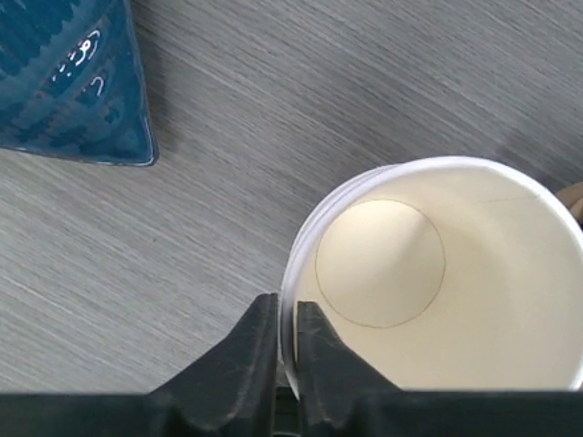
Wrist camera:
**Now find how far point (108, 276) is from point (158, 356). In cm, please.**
5.5

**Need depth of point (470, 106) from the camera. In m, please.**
0.296

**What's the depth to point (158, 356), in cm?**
30.2

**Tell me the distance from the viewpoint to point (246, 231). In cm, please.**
29.8

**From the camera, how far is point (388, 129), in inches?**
11.7

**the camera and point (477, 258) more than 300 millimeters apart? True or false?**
False

